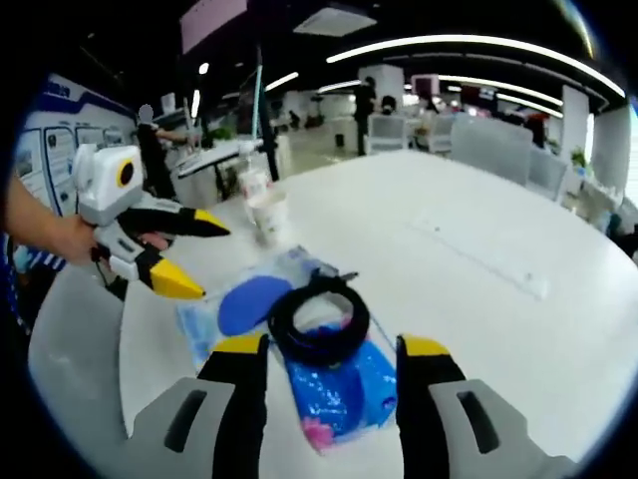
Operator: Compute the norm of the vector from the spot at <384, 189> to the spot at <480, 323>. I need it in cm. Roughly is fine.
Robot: 41cm.
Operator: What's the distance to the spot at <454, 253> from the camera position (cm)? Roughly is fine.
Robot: 30cm.
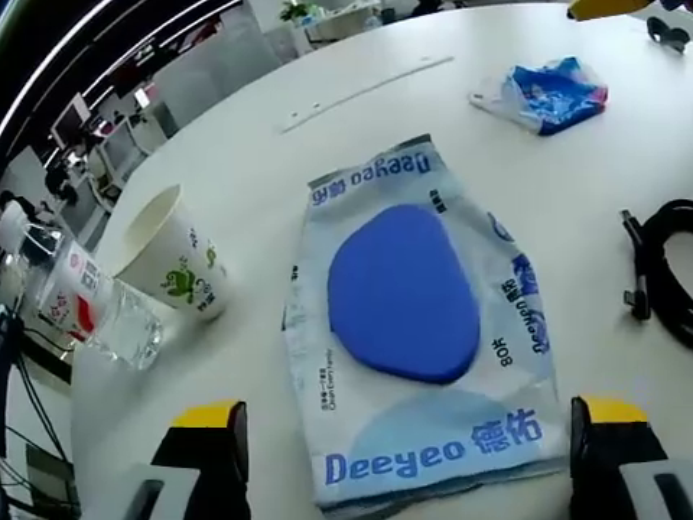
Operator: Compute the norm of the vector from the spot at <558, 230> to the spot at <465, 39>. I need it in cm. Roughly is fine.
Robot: 53cm.
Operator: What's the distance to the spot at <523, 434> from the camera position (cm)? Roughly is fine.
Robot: 9cm.
